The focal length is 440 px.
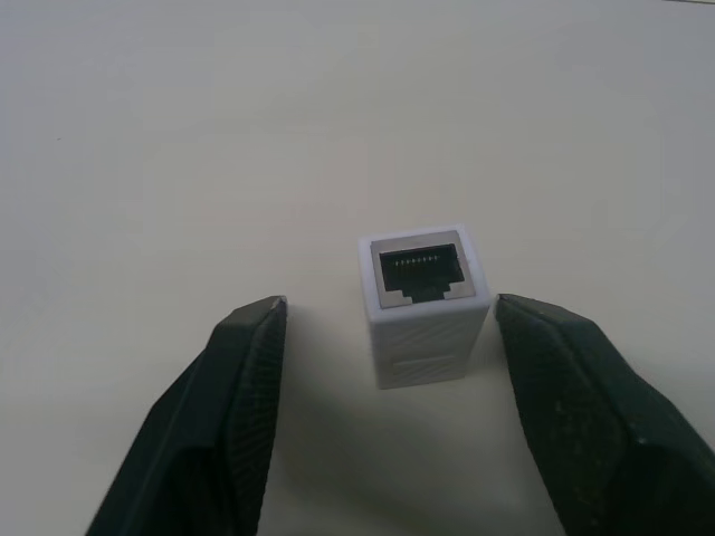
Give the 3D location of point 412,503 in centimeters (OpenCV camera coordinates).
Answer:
(1.1, 4.5, 8.5)

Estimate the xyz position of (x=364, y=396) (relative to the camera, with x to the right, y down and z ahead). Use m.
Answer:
(0.002, 0.028, 0.097)

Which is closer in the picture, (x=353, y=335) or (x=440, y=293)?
(x=440, y=293)

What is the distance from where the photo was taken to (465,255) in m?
0.084

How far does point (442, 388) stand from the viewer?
0.097 metres

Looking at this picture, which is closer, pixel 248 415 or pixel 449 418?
pixel 248 415

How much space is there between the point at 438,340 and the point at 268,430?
1.40 inches

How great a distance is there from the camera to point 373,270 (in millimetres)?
85

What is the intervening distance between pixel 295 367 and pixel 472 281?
0.045m

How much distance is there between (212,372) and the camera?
0.066 meters

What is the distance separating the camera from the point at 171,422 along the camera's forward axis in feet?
0.198

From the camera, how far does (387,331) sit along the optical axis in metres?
0.083

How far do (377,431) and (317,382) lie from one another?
0.66 inches

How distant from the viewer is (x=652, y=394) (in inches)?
2.42

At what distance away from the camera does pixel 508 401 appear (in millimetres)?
93

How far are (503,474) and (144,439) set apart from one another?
64mm

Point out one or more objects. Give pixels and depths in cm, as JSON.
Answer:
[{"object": "white coupler", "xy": [425, 318], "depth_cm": 8.1}]
